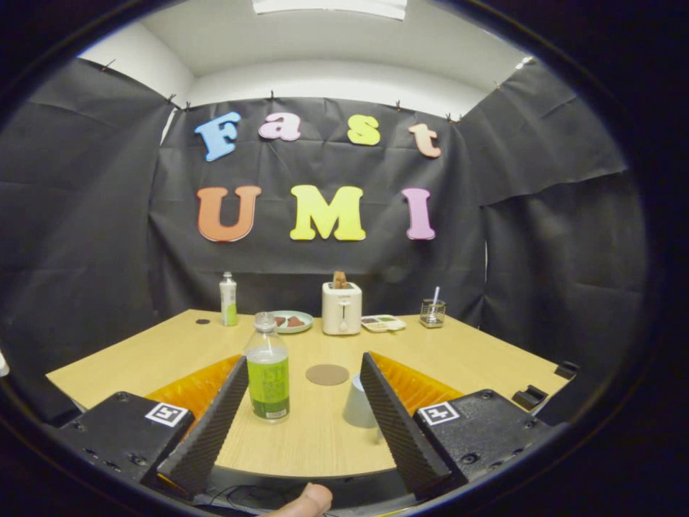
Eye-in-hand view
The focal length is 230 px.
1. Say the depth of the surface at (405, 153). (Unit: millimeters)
1148 mm
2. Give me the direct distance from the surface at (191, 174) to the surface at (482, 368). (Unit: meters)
1.440 m
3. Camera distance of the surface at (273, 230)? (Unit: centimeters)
98.5 cm
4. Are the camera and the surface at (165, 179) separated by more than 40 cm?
yes
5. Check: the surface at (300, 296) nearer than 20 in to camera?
no
